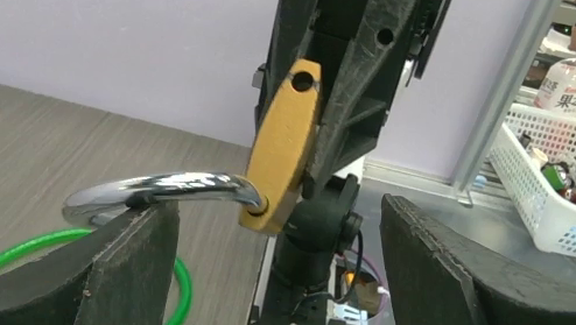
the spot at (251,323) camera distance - 533 mm
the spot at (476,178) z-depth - 886 mm
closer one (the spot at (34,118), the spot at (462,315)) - the spot at (462,315)
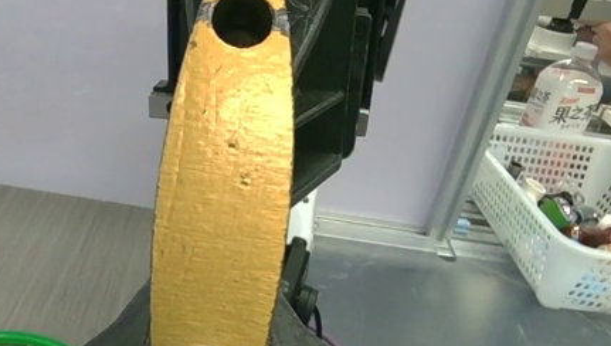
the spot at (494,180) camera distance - 850 mm
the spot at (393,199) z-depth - 833 mm
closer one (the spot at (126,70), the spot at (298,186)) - the spot at (298,186)
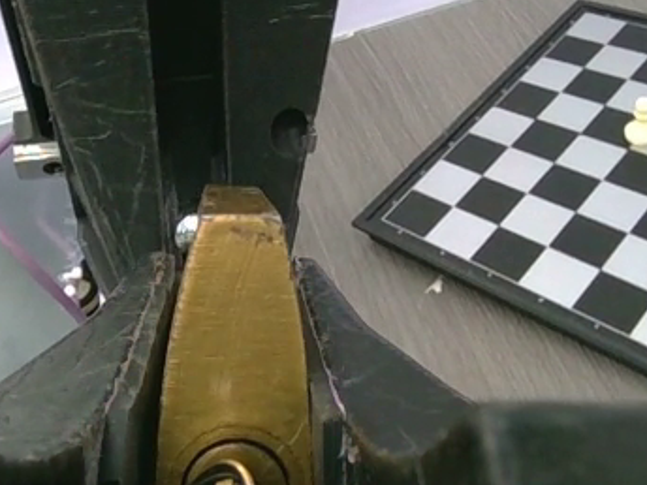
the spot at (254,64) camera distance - 144 mm
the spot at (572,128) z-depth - 603 mm
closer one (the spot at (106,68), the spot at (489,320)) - the spot at (106,68)
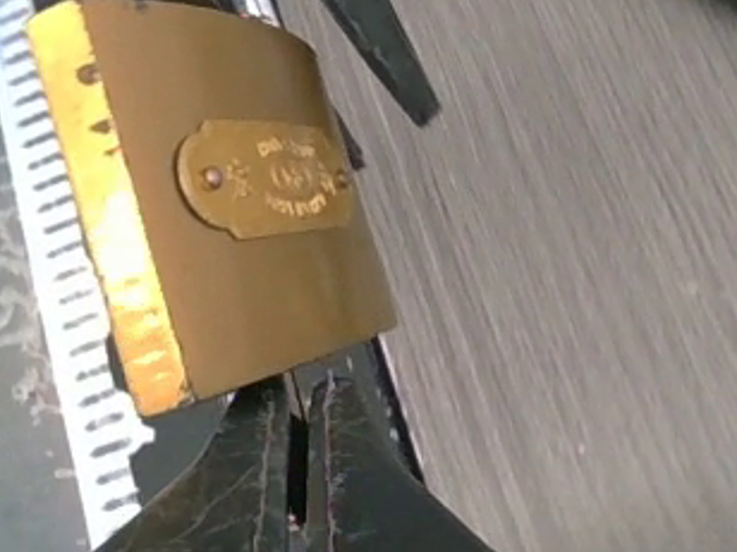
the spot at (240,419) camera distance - 118 mm
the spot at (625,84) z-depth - 410 mm
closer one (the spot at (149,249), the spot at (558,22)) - the spot at (149,249)
